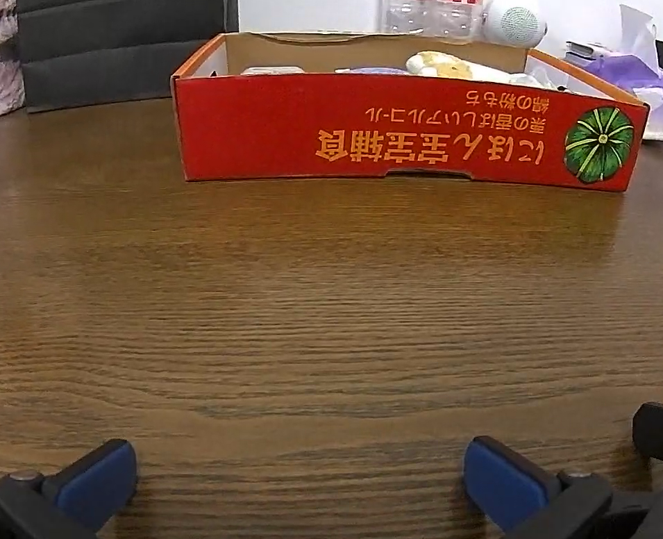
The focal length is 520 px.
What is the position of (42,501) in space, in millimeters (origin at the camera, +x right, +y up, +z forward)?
(-52, -41, 76)

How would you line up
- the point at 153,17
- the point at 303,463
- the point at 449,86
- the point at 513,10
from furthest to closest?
1. the point at 513,10
2. the point at 153,17
3. the point at 449,86
4. the point at 303,463

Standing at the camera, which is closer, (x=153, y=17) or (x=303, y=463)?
(x=303, y=463)

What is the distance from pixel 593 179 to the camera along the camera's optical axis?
0.344 meters

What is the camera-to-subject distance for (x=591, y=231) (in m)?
0.291

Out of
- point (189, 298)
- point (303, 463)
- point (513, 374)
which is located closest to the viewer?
point (303, 463)

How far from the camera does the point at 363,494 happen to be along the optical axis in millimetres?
144

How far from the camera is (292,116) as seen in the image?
12.04 inches

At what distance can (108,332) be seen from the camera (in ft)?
0.664

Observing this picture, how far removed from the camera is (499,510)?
113 mm

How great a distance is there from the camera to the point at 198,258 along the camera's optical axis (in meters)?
0.251

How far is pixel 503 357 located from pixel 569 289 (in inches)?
2.74

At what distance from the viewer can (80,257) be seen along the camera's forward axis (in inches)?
9.92

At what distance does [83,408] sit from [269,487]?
0.076 meters

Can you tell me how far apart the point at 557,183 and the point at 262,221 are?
8.35 inches

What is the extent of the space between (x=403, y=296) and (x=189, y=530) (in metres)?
0.136

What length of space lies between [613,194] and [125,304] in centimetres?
34.0

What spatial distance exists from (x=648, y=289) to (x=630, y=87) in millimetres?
326

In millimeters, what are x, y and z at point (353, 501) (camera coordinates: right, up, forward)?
(7, -68, 141)

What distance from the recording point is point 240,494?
142 millimetres

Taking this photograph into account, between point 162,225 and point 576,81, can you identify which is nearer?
point 162,225

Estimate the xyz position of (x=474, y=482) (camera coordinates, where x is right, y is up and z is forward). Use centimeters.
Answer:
(4.0, -5.8, 13.1)
